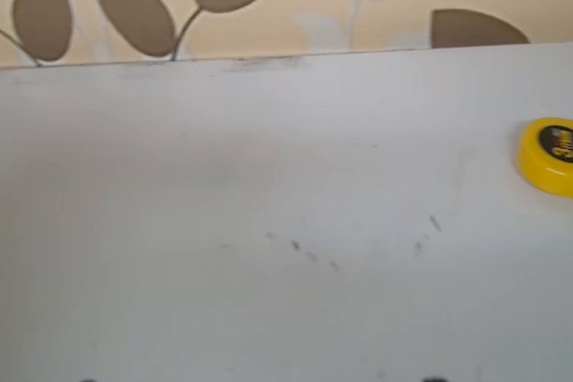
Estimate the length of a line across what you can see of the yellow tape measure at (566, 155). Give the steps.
Physical size ≈ 5.3 cm
Endpoints: (560, 195), (572, 120)
Size in pixels = √((572 - 560)² + (195 - 120)²) = 76 px
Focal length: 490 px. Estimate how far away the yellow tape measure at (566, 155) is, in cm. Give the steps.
Distance = focal length × physical size / size in pixels = 490 × 5.3 / 76 = 34.2 cm
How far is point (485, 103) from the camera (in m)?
0.417
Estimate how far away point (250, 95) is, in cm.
45.8
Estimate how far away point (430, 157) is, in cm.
38.0
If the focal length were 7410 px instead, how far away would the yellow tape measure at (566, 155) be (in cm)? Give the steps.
Distance = focal length × physical size / size in pixels = 7410 × 5.3 / 76 = 516.8 cm
